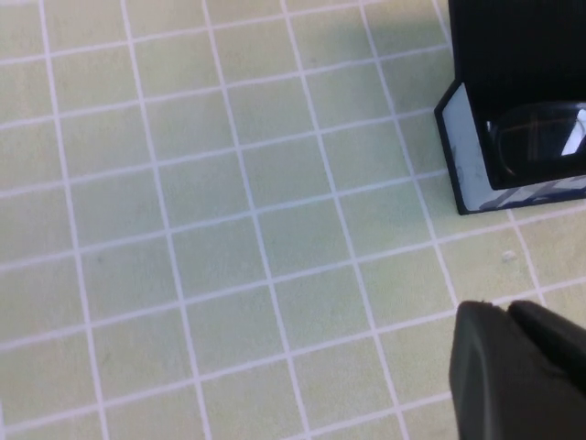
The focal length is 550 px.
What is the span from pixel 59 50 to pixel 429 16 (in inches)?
9.12

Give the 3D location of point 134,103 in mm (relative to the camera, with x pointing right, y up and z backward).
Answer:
(-92, 75, -329)

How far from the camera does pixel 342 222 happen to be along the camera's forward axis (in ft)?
1.03

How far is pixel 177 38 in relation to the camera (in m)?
0.34

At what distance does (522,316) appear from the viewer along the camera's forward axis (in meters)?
0.10

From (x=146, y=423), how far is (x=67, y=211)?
4.83 inches

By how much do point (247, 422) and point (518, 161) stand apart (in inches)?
7.56

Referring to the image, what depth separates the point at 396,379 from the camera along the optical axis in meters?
0.29

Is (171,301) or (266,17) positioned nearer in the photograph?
(171,301)

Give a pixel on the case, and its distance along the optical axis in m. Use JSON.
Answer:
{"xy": [467, 165], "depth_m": 0.304}

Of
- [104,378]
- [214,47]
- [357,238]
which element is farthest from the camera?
[214,47]

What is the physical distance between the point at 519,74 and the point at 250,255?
174 millimetres

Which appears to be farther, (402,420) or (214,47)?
(214,47)

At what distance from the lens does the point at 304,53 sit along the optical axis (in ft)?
1.13

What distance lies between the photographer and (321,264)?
12.02 inches

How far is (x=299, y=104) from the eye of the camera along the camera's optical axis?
33.4cm

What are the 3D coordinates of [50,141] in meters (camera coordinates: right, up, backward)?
(-0.137, 0.050, -0.319)

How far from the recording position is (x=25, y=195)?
30.9cm
